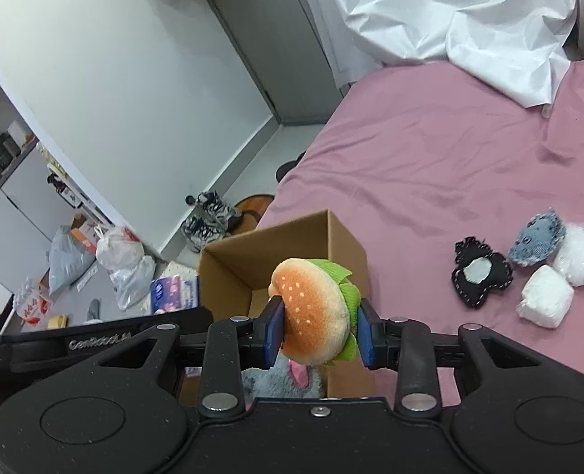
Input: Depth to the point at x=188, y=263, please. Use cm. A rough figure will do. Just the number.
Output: 132
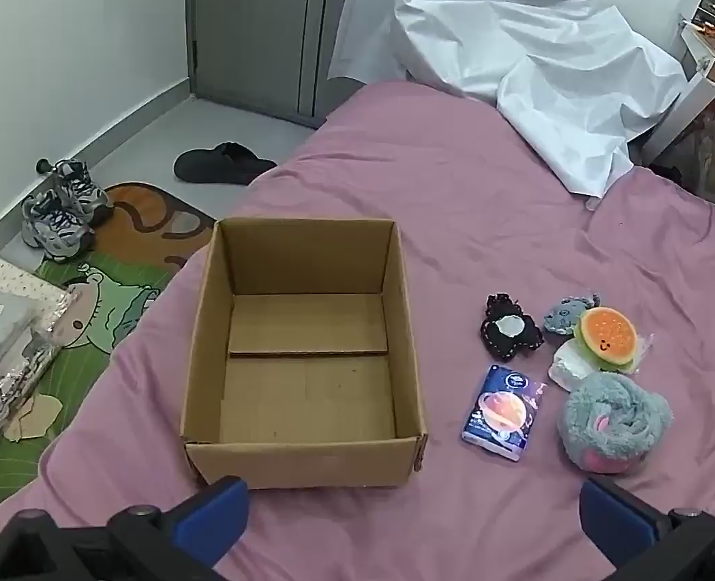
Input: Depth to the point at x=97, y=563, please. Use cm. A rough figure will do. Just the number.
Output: 8
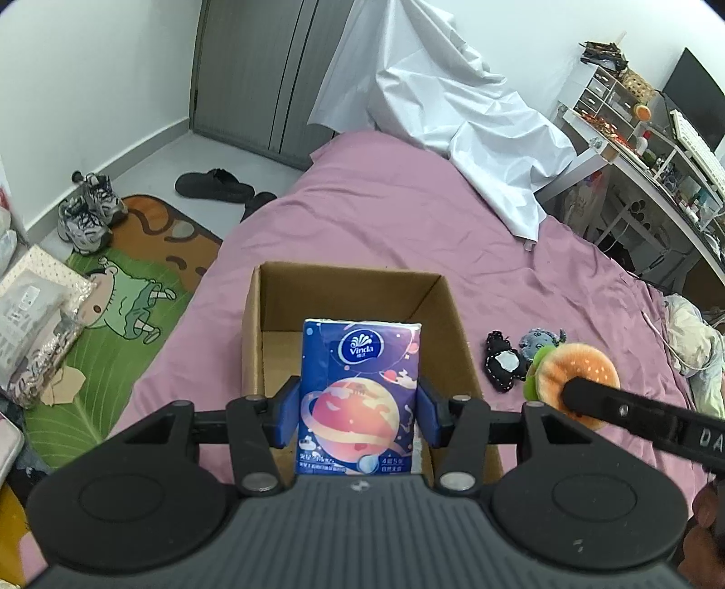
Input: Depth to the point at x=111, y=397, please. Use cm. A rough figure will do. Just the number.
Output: 59
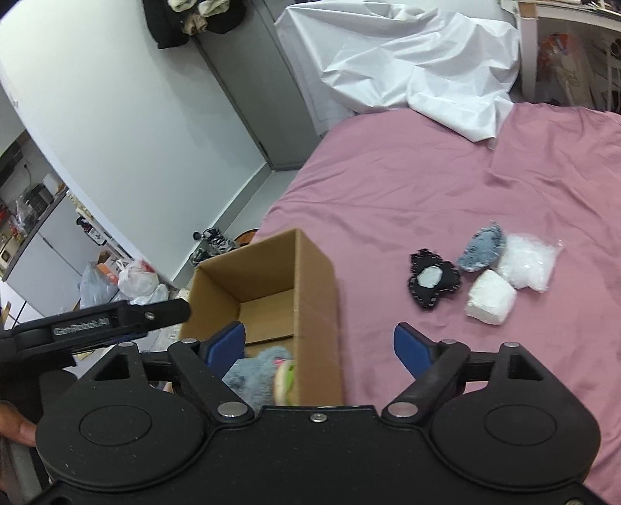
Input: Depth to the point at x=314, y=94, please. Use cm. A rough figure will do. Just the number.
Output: 78
